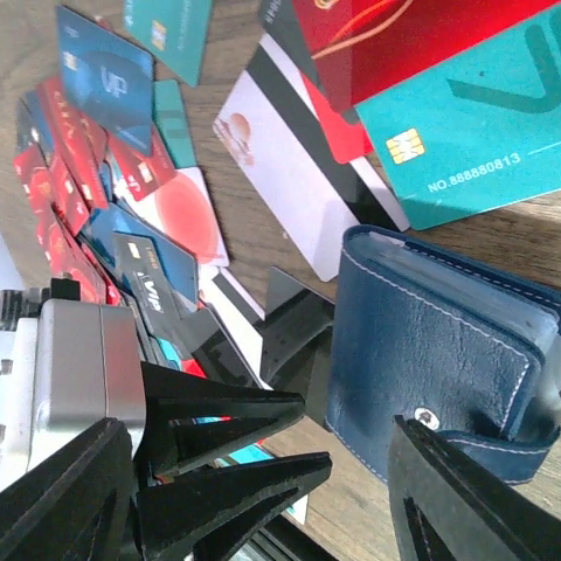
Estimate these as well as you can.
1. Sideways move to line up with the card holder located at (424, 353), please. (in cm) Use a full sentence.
Taken left-right from the claw, the card holder located at (424, 353) is located 5.4 cm right.
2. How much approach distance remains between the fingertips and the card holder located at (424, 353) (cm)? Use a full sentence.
The approach-axis offset between the TCP and the card holder located at (424, 353) is 5.3 cm.
